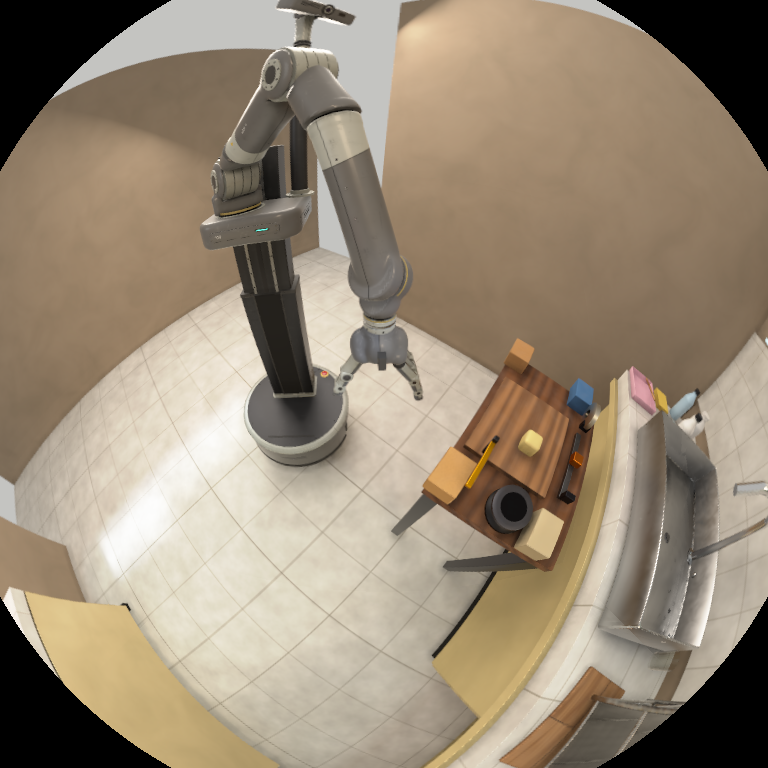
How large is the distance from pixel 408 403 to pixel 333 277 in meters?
1.767

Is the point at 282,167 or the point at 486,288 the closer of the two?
the point at 282,167

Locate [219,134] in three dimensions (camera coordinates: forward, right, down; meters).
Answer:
(1.285, -1.497, -2.271)

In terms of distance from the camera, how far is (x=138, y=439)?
1.325 metres

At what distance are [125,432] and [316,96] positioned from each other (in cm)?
235.9

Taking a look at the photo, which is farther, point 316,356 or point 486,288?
point 316,356

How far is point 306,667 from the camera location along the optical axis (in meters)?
0.704

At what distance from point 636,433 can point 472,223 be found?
4.719 ft

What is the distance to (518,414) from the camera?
0.690 m

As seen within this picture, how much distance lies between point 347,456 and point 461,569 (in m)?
0.874

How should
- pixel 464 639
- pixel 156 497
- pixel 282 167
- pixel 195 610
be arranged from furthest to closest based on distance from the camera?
1. pixel 156 497
2. pixel 195 610
3. pixel 464 639
4. pixel 282 167

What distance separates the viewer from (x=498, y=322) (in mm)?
1703

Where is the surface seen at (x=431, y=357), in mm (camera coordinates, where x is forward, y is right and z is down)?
(2036, 371, -207)

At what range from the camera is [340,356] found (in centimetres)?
196.6

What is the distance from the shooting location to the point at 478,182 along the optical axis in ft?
3.827

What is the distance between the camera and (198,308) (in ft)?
7.476

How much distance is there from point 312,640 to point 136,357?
9.068 ft

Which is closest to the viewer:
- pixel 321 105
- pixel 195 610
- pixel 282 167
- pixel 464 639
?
pixel 321 105

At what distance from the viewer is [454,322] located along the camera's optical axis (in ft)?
6.425

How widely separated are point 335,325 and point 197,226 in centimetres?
176.2

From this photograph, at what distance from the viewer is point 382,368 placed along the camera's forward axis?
473 mm

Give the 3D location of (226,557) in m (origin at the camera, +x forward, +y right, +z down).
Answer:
(1.016, -0.836, 0.921)

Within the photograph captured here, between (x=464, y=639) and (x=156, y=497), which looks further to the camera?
(x=156, y=497)
